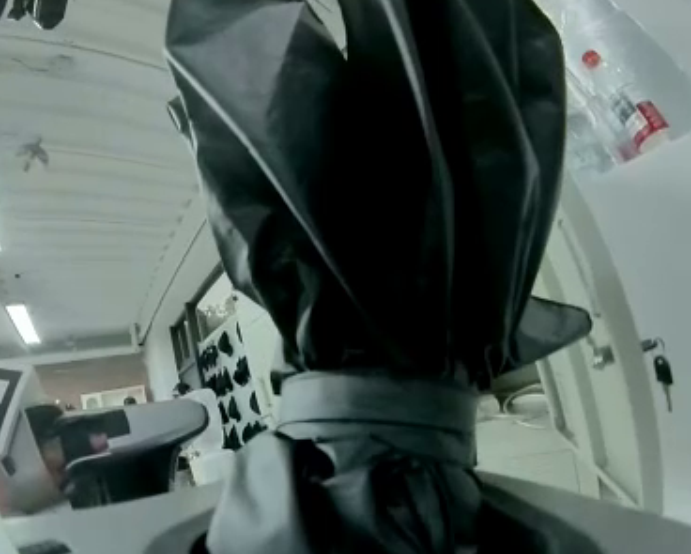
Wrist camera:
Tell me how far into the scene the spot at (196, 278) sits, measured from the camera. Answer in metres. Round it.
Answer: 3.0
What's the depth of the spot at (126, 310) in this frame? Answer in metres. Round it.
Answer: 3.5
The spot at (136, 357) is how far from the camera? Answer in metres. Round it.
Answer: 3.9
